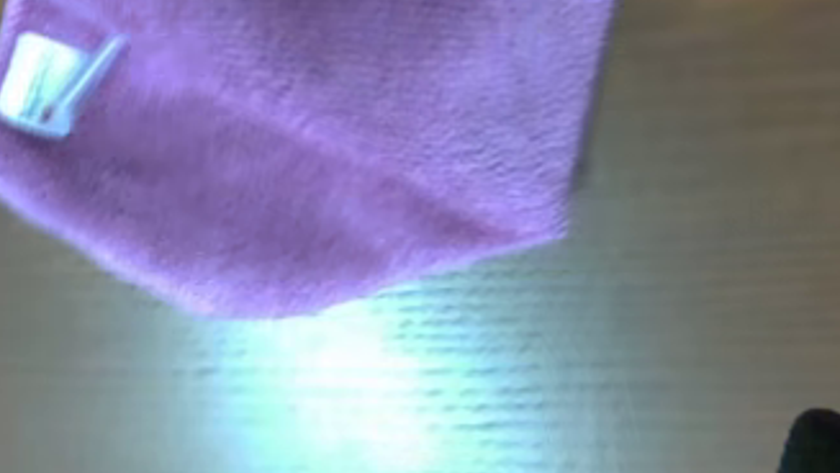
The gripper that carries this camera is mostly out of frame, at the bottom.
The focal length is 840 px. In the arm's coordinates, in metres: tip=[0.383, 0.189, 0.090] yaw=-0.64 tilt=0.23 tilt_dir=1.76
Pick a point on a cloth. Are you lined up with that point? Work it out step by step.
Cloth: at (322, 11)
Spot straight below the gripper: (440, 226)
Offset right in the picture: about -0.020 m
Offset up in the picture: about 0.046 m
Picture right, in the arm's axes = (cos(yaw), sin(yaw)) = (cos(-0.64), sin(-0.64)) = (0.802, -0.597)
Picture up, in the arm's axes = (-sin(yaw), cos(yaw)) = (0.597, 0.802)
Move = offset right * picture right + offset up * picture up = -0.020 * (0.802, -0.597) + 0.046 * (0.597, 0.802) = (0.011, 0.049) m
New position = tip + move = (0.383, 0.189) + (0.011, 0.049) = (0.394, 0.238) m
Distance to move = sqrt(0.011^2 + 0.049^2) = 0.050 m
Lined up (within 0.02 m)? 0.050 >= 0.02, so no
